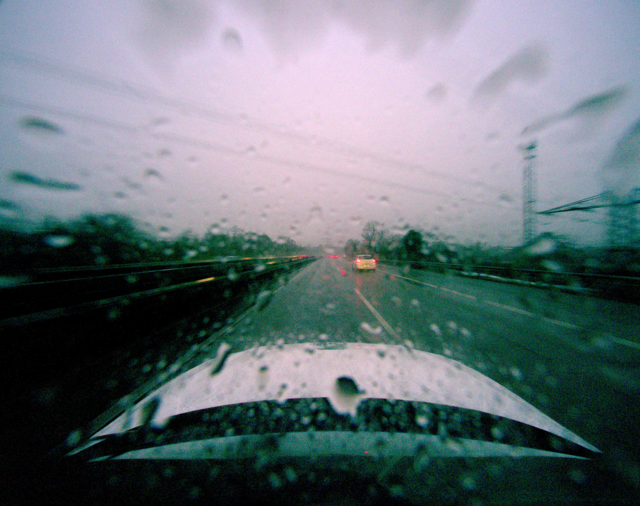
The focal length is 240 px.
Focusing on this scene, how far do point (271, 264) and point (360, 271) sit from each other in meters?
7.23

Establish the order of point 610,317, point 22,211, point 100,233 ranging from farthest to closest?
point 100,233
point 22,211
point 610,317

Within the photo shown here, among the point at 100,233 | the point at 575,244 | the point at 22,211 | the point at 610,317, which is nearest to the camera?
the point at 610,317

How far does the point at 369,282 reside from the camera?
63.6 feet

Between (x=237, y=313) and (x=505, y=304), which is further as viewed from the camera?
(x=505, y=304)

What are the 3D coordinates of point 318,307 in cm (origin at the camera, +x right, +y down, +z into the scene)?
(-17, 160, 699)

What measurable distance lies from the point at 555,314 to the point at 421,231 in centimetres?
3009

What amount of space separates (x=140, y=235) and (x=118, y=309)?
29061 millimetres

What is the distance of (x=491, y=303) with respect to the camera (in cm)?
729

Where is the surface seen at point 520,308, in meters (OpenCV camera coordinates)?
(5.24, 1.50, 6.41)

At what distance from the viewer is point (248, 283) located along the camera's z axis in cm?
1086

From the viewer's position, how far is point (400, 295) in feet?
27.4

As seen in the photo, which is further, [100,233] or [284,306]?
[100,233]

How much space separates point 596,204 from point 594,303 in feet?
125

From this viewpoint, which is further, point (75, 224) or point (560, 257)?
point (75, 224)

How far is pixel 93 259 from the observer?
70.5 feet

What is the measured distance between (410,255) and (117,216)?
36837 mm

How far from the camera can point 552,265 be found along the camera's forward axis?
1343 centimetres

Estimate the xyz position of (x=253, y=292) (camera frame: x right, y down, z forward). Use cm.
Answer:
(-293, 166, 991)

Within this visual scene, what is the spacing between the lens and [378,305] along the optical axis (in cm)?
721

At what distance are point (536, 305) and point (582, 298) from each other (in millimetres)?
2386

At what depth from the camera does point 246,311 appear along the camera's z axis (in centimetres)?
650

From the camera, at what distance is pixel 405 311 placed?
6295mm
